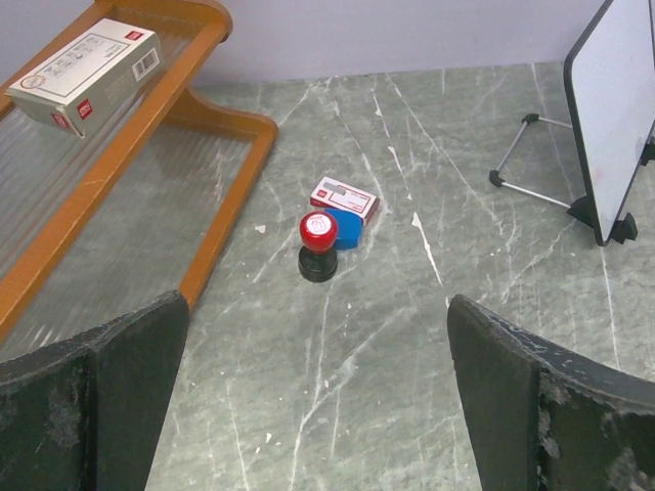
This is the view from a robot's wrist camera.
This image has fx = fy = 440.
depth of the point at column 472, row 208
(A) 524 mm
(B) 264 mm
Answer: A
I need the actual distance from the point at column 472, row 208 to the point at column 280, row 345, not the on-screen one.
(A) 748 mm
(B) 456 mm
(C) 169 mm
(D) 278 mm
Answer: D
Distance of the point at column 117, row 292 from the lens?
(A) 274 mm
(B) 448 mm
Answer: B
Is the camera more than 250 mm away from the point at column 280, row 345?
(A) No
(B) Yes
Answer: B
